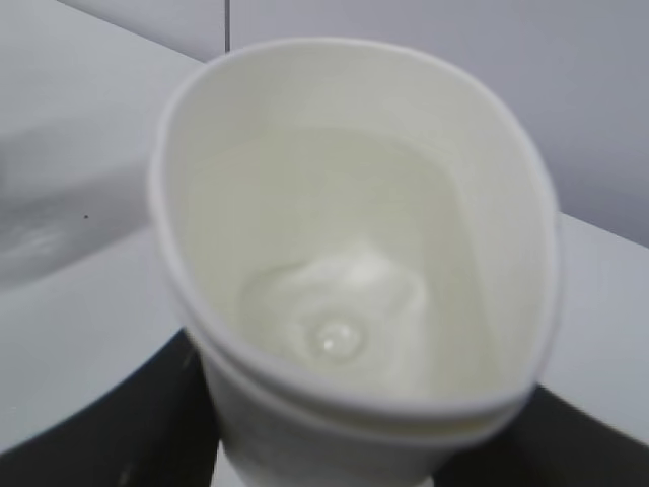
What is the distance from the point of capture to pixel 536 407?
7.4 cm

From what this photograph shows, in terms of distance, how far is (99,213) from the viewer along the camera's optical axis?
0.284 meters

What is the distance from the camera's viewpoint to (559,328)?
0.235m

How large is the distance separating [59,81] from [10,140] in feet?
0.348

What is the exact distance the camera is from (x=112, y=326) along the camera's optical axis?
219 millimetres

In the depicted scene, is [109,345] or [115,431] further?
[109,345]

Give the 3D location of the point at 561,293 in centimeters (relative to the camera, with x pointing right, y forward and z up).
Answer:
(11.8, 25.3, -3.5)

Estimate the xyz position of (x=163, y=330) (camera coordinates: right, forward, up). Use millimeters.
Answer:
(-71, 219, -46)

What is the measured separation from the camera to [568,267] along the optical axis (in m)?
0.276

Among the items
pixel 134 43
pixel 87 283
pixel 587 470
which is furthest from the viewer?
pixel 134 43

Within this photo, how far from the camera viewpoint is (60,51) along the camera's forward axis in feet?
1.568

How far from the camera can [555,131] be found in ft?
1.167

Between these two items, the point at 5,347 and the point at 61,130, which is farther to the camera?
the point at 61,130

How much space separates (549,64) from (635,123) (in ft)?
0.221

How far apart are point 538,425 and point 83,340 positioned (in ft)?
0.644

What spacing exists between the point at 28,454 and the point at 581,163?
1.224 ft

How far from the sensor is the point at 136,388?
8.1cm
